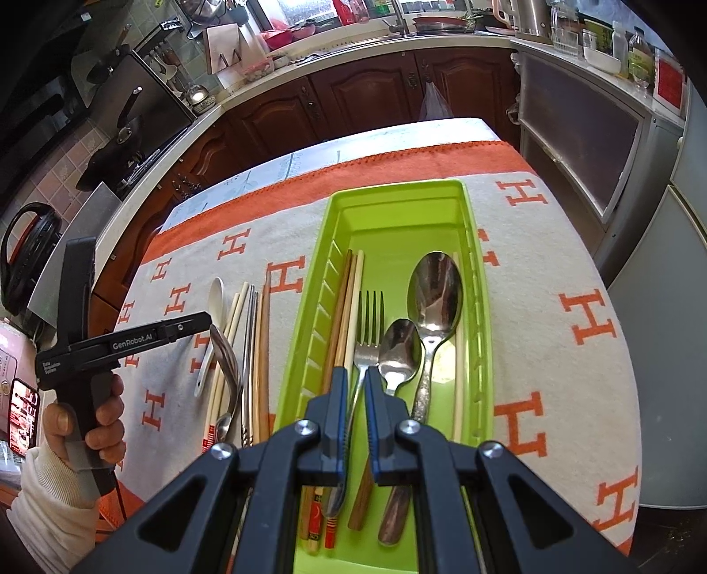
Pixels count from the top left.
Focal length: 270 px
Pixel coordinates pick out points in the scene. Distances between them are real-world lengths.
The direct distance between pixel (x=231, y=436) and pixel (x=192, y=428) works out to 5.4 cm.
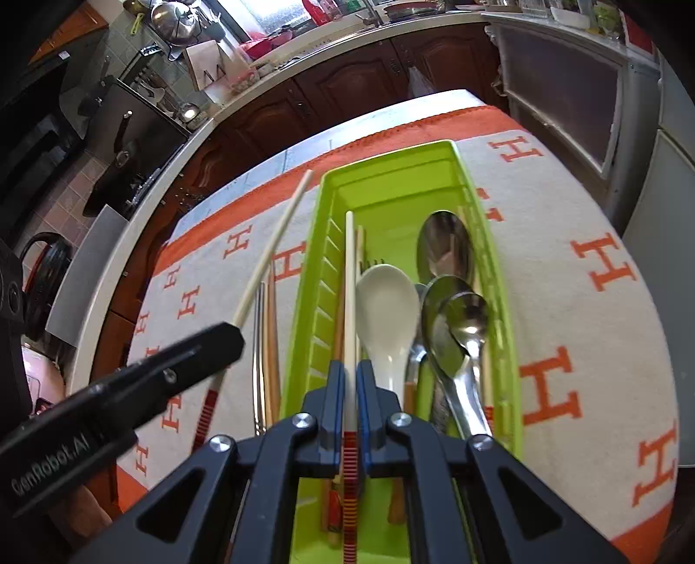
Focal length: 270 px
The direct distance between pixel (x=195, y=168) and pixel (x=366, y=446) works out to 93.0 cm.
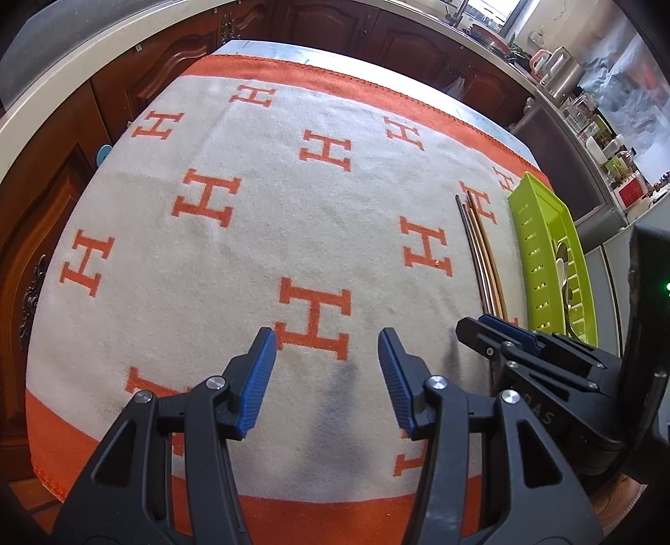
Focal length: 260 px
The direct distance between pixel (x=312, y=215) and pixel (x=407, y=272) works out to 8.1 cm.
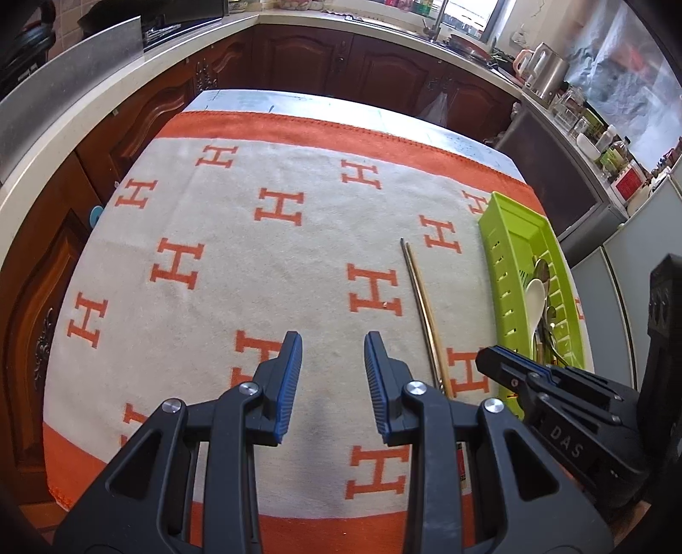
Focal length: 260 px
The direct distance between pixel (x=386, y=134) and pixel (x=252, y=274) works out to 29.8 cm.
